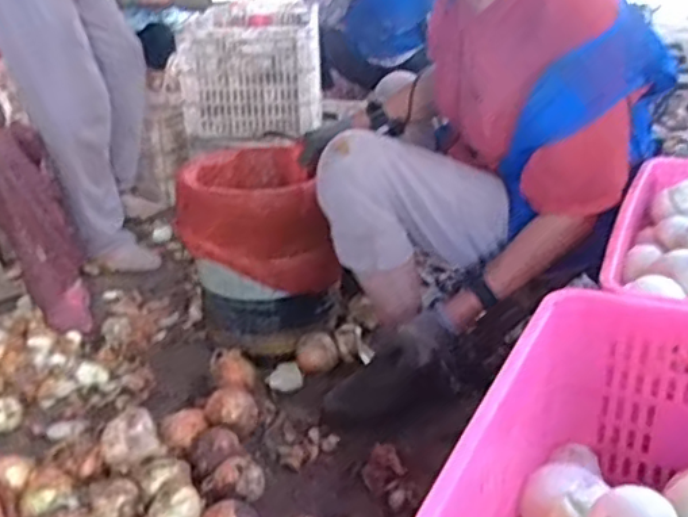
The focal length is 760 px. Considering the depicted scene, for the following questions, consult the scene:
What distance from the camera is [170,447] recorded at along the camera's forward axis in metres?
1.187

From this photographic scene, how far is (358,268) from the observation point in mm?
1220

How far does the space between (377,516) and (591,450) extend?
0.337 m

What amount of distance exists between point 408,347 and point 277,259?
31.9cm

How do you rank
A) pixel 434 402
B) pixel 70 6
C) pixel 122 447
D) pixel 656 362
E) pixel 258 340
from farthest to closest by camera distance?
pixel 70 6
pixel 258 340
pixel 434 402
pixel 122 447
pixel 656 362

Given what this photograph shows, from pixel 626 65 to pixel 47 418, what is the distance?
1118 mm

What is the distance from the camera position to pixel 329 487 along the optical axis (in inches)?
45.55

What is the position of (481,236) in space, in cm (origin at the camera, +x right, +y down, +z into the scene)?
(22.1, -3.6, 122.6)

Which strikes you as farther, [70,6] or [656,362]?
[70,6]

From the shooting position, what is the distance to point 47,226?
1.542 meters

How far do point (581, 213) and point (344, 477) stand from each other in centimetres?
53.8

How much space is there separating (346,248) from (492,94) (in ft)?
1.070

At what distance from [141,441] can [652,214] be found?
833 millimetres

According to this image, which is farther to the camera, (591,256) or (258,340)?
(258,340)

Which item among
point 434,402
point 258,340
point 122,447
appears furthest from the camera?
point 258,340

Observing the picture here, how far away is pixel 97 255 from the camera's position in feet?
6.162

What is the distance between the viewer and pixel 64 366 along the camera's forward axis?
4.813 ft

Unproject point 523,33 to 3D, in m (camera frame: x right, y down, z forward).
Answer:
(0.252, -0.316, 1.076)

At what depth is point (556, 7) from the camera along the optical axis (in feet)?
3.393

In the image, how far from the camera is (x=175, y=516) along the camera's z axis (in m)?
1.034

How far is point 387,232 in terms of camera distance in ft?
3.875

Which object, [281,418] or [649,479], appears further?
[281,418]

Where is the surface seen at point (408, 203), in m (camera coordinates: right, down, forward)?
(0.100, -0.084, 1.177)
